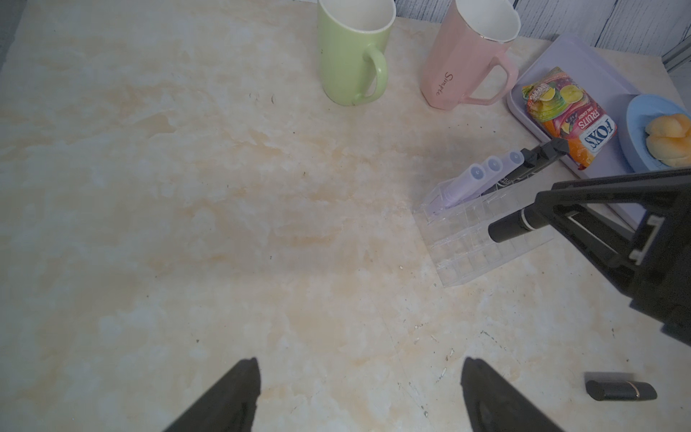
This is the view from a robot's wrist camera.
If the gripper ignored the item closer to the image's top edge, which of the pink mug or the seventh would it pick?
=> The seventh.
After the wrist spins the camera 180 degrees about its viewing axis, where does the seventh appear, right or left?
=> Left.
